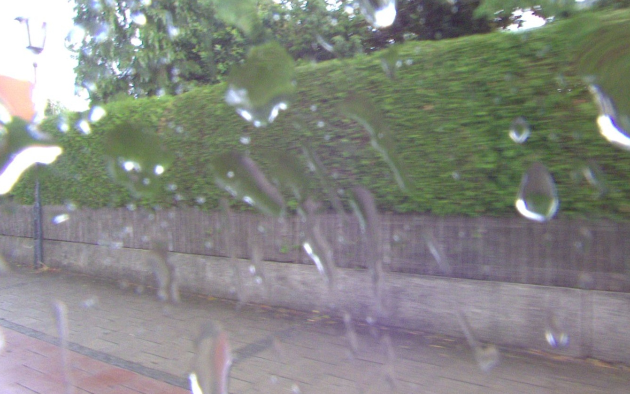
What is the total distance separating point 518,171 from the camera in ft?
11.7

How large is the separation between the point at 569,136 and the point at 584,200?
1.58 feet

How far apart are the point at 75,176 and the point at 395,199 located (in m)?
5.68

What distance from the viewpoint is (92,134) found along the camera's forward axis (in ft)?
23.8

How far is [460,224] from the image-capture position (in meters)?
3.95

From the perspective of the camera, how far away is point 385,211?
438 centimetres

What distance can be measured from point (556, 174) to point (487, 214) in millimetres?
627

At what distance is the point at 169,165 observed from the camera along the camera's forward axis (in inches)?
245

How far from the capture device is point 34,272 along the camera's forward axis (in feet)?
26.2

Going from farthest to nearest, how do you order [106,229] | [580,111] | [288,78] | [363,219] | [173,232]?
[106,229] > [173,232] > [288,78] > [363,219] > [580,111]

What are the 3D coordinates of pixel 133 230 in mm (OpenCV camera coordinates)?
(-2598, 458, 6836)

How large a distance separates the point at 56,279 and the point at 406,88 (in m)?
6.19

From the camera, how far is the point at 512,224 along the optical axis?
145 inches

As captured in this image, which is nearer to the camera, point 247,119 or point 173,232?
point 247,119

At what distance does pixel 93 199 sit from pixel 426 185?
18.1 ft

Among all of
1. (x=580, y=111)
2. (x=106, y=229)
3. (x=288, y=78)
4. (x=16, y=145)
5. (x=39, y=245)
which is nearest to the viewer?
(x=580, y=111)

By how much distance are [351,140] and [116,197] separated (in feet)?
13.6

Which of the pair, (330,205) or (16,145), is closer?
(330,205)

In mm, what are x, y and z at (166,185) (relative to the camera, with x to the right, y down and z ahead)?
(-1938, -151, 6226)

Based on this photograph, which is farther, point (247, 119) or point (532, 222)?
point (247, 119)

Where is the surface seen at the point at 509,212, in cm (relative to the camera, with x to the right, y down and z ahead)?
(159, 12, 366)

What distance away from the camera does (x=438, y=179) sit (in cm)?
400

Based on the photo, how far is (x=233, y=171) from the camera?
17.9 ft
